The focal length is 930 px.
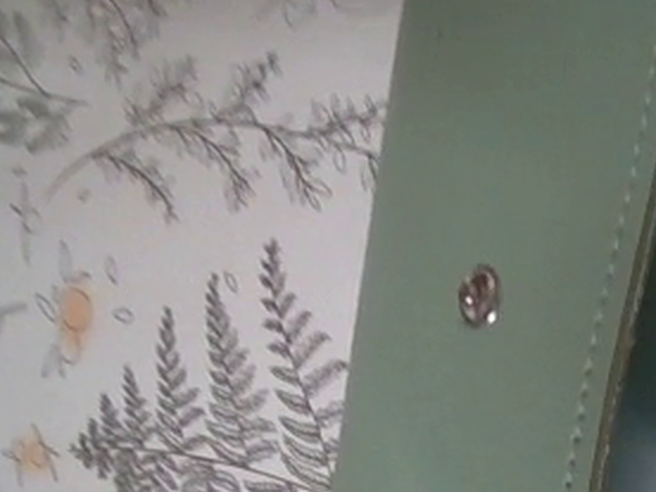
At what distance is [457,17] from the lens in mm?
146

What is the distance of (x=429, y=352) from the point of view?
0.470 feet

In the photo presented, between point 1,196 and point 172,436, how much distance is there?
94mm

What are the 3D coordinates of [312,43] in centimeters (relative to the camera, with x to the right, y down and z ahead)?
(-0.3, -4.2, 20.3)

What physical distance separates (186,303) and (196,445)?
34 mm

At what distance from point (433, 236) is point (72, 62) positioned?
0.145 meters

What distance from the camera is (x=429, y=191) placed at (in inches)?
5.87

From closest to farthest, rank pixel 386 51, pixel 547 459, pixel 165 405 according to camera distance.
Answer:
pixel 547 459, pixel 386 51, pixel 165 405

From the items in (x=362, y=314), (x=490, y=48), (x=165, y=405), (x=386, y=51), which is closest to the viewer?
(x=490, y=48)

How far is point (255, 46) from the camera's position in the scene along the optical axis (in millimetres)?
214

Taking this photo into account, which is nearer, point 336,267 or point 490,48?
point 490,48

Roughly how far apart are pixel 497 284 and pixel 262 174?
0.093 meters

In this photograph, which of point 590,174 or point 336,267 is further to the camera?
point 336,267

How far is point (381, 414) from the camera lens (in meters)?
0.155

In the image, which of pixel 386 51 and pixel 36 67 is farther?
pixel 36 67

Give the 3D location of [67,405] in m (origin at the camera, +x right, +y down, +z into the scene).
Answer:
(-0.068, 0.043, 0.256)

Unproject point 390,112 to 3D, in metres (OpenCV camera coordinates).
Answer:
(0.011, -0.023, 0.163)

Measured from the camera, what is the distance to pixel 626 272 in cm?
10.8

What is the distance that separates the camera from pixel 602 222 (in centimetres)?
11.3

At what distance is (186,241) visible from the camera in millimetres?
227

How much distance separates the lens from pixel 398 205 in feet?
0.518

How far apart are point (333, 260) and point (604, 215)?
0.091 m

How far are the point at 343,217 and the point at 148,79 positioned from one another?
0.071 metres
